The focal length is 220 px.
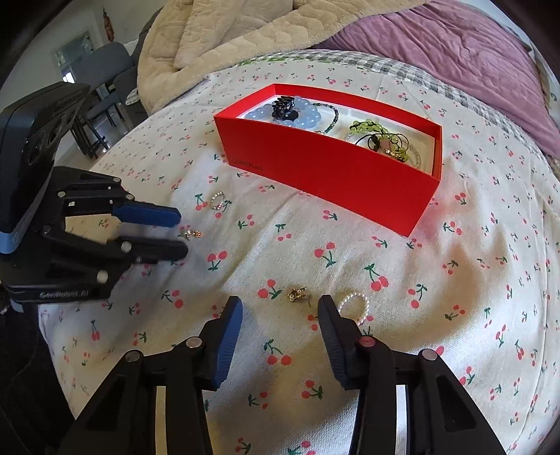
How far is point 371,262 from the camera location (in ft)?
0.420

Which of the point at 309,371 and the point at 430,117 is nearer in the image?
the point at 309,371

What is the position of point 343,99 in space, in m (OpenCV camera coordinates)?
(0.059, -0.139, 0.164)

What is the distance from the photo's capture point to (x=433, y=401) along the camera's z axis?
0.042 m

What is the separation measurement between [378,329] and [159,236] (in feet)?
0.577

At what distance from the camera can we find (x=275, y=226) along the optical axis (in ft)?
0.497

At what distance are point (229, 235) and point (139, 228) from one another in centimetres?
9.4

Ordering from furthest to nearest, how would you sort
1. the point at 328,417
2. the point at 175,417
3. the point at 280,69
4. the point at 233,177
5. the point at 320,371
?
the point at 280,69 → the point at 233,177 → the point at 320,371 → the point at 328,417 → the point at 175,417

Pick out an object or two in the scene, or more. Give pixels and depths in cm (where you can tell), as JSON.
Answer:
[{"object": "silver bead ring", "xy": [219, 201]}, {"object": "red box", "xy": [325, 174], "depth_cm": 14.2}, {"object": "small silver-gold earring", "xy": [191, 233], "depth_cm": 16.2}, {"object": "purple quilt", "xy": [455, 46]}, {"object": "gold earring", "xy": [298, 293], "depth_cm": 12.7}, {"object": "beige blanket", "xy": [244, 31]}]

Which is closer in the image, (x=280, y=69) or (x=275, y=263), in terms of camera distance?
(x=275, y=263)

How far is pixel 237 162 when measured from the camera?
0.190 metres

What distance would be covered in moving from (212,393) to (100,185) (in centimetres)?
17.1

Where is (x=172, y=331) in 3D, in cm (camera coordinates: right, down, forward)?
(-6.9, 5.4, 11.7)

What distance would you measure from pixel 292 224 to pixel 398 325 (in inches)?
3.78

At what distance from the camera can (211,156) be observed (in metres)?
0.200

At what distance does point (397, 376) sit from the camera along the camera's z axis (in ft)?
0.200

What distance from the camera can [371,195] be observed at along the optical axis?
0.131m

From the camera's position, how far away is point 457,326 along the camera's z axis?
0.085 meters
